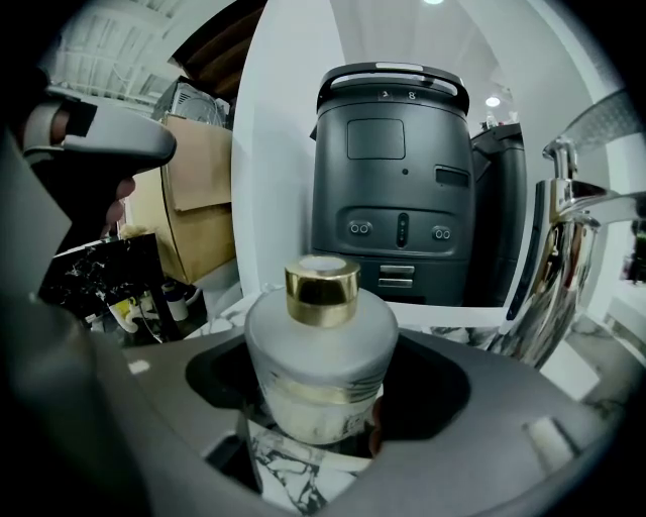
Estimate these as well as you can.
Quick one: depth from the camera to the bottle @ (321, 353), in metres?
0.049

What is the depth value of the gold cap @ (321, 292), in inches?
2.1

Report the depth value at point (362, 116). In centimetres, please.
33.6

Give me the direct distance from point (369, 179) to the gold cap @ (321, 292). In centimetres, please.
40.7

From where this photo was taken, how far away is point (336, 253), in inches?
17.7

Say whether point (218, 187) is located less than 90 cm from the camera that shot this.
yes

